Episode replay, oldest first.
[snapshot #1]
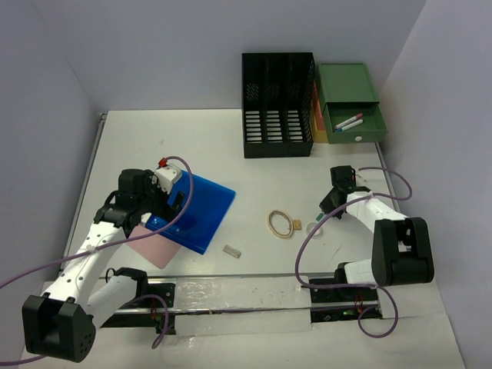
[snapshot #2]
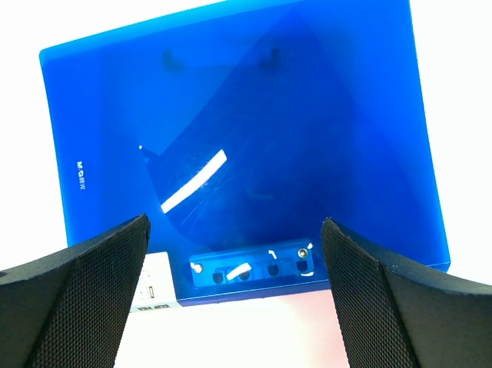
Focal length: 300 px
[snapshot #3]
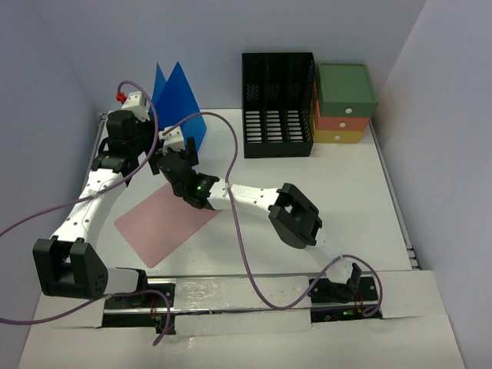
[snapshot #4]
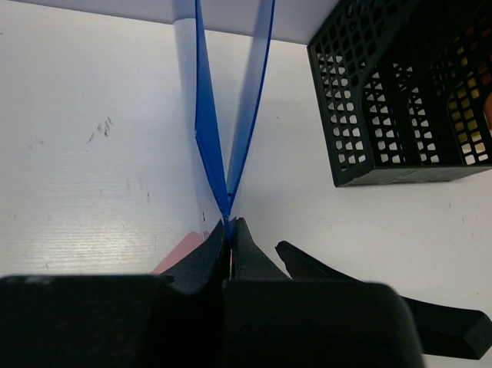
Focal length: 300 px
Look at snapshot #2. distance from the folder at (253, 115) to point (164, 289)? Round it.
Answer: Roughly 16 centimetres.
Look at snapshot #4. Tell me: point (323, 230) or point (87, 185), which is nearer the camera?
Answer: Point (87, 185) is the nearer one.
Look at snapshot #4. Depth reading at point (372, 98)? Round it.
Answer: Its depth is about 50 centimetres.
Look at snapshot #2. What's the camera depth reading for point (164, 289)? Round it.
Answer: About 25 centimetres.
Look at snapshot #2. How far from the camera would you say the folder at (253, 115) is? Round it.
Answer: Somewhere near 25 centimetres.
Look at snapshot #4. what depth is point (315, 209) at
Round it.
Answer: It's roughly 44 centimetres from the lens.
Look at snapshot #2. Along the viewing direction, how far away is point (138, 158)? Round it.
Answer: Estimated at 26 centimetres.
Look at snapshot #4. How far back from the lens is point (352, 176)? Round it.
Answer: 42 centimetres, roughly.
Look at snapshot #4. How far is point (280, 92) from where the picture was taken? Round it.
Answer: Estimated at 47 centimetres.
